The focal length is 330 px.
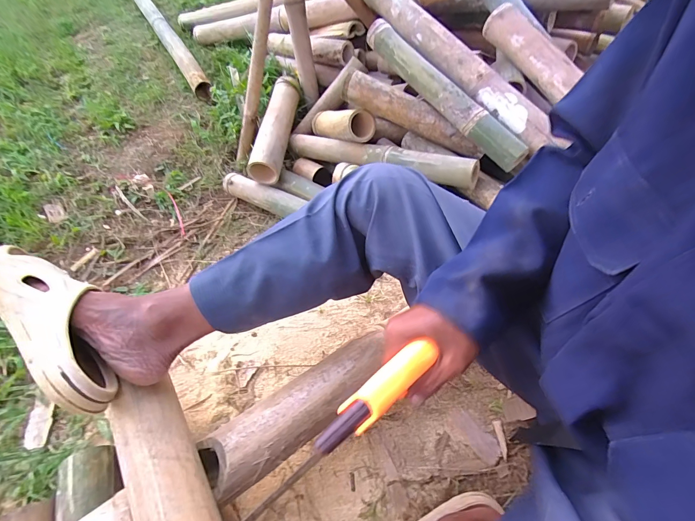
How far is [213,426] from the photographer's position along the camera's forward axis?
595mm

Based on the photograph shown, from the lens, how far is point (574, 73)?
68.5cm

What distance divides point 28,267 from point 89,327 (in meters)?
0.112

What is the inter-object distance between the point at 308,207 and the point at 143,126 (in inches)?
40.21

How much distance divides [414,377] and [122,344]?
35.5cm

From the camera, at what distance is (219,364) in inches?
26.71

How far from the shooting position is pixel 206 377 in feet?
2.170

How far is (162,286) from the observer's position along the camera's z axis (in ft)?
2.743

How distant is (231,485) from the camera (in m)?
0.428

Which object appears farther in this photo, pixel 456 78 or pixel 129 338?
pixel 456 78

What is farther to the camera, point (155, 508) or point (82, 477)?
point (82, 477)

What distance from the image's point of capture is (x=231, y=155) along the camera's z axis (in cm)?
107.5

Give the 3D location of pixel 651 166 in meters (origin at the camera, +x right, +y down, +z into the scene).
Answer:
(0.186, -0.057, 0.204)

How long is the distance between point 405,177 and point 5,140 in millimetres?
1405

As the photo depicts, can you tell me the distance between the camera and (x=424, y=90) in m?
0.745

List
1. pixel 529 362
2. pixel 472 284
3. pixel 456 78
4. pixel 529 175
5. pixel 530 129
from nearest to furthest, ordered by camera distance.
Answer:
pixel 472 284, pixel 529 175, pixel 529 362, pixel 530 129, pixel 456 78

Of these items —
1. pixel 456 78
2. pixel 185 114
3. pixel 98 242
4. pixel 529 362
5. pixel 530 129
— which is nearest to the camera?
pixel 529 362

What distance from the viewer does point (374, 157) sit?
2.701 feet

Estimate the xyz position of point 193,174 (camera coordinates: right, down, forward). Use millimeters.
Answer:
(-484, -271, 1054)

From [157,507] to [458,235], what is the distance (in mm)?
462

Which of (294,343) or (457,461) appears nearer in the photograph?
(457,461)

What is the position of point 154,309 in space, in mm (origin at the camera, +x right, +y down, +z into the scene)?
(-247, 63, 429)

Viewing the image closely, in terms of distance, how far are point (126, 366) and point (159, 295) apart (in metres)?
0.093
